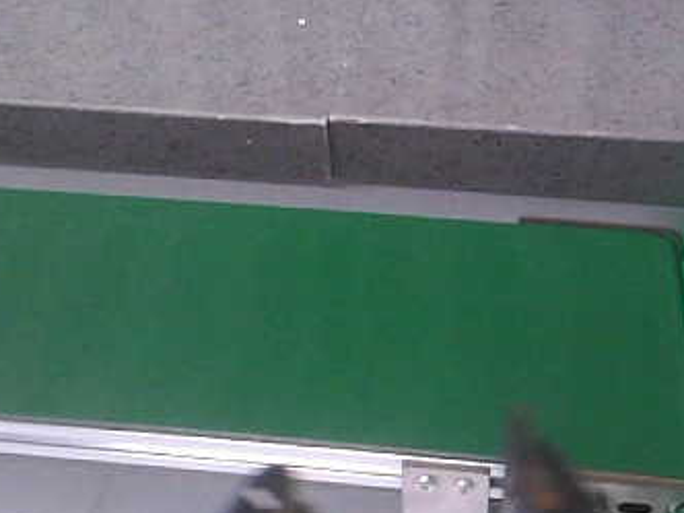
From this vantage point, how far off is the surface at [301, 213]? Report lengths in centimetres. Approx. 50.1 centimeters.
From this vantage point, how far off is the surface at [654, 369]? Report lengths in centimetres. Approx. 41.3 centimeters.
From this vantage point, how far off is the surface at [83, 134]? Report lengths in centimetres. Approx. 55.5 centimeters.
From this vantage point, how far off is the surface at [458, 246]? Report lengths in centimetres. Approx. 47.8 centimeters.
